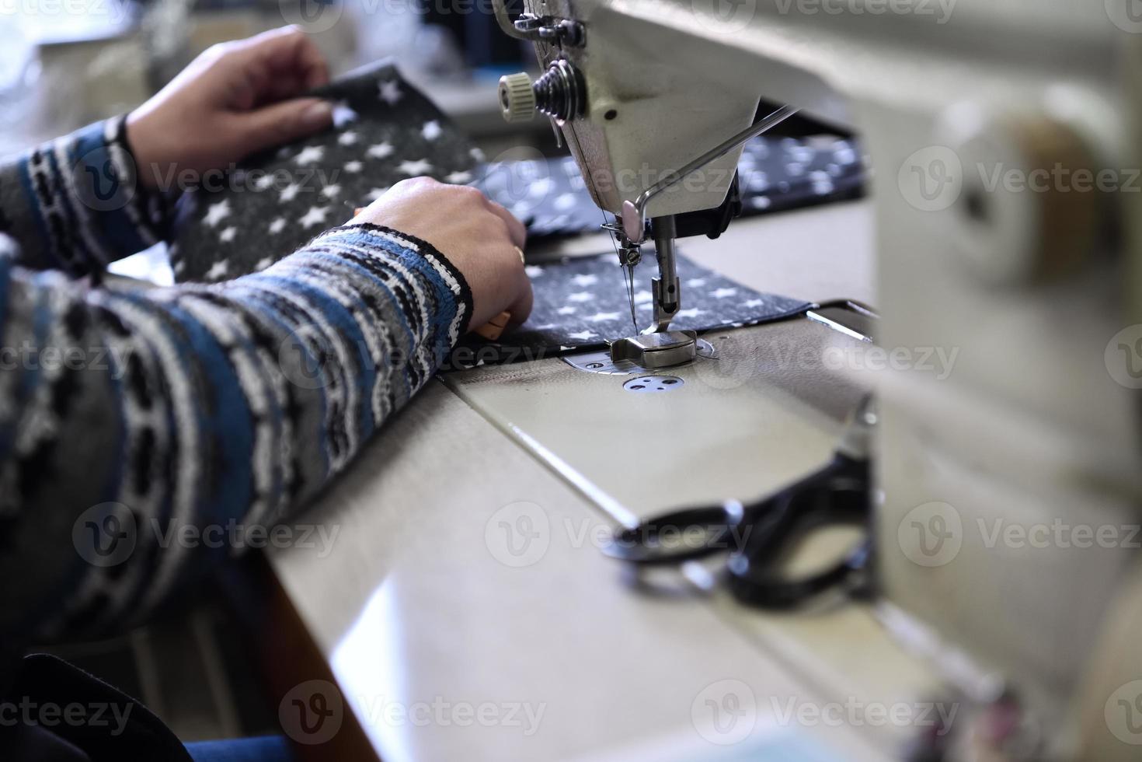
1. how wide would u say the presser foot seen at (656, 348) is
20 mm.
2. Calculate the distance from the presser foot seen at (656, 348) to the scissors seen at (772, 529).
234 mm.
